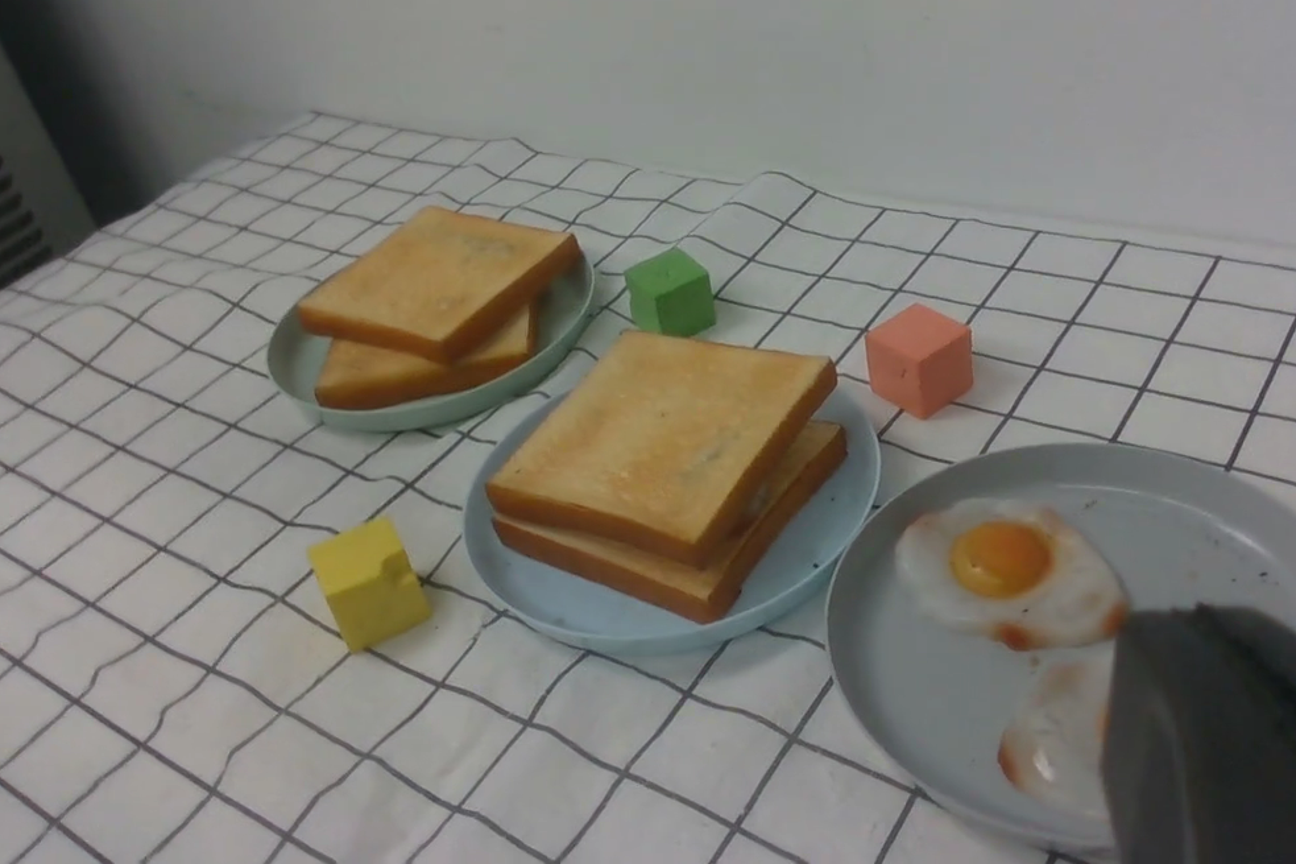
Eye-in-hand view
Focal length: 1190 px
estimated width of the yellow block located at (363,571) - 3.6 centimetres.
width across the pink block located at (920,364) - 5.5 centimetres.
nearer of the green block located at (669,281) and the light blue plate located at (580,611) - The light blue plate.
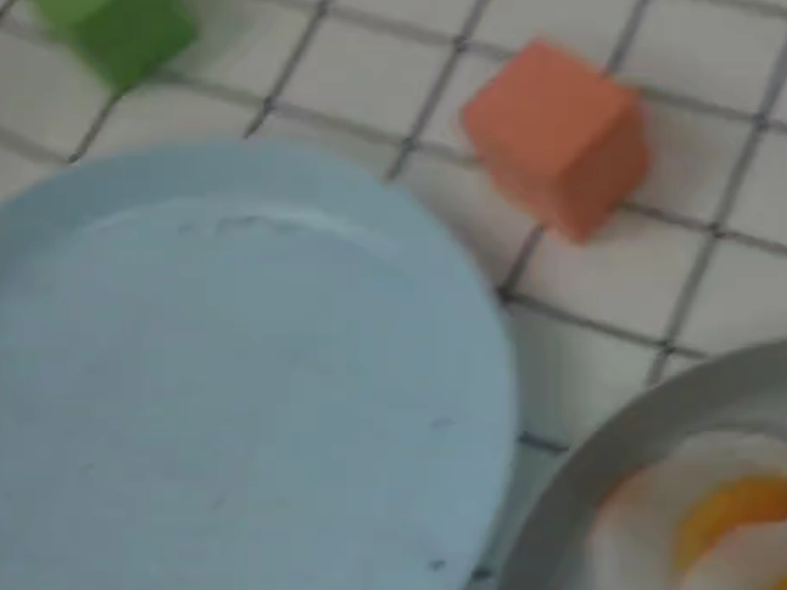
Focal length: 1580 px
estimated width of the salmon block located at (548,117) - 4.9 centimetres.
